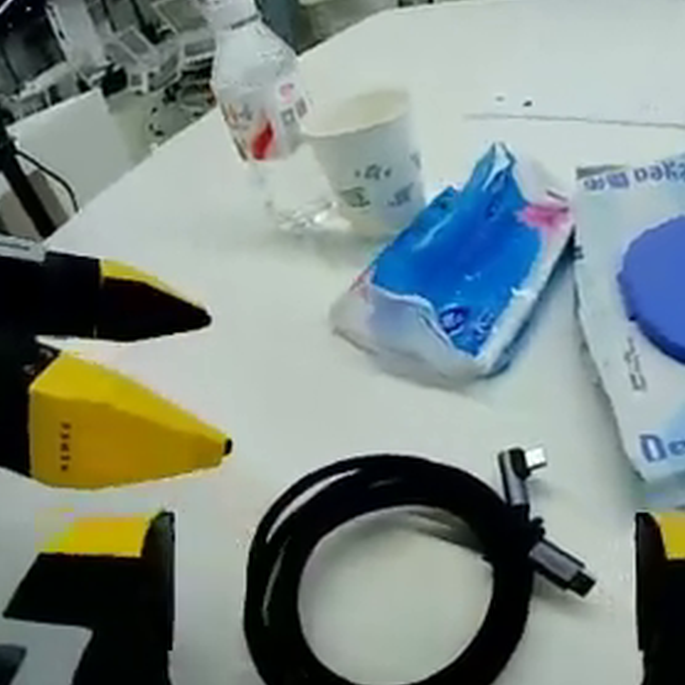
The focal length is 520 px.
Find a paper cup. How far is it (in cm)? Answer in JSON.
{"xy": [363, 141], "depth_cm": 30.0}
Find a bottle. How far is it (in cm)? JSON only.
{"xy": [259, 92], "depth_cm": 32.3}
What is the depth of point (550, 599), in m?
0.16
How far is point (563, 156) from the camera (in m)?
0.40
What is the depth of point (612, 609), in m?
0.15
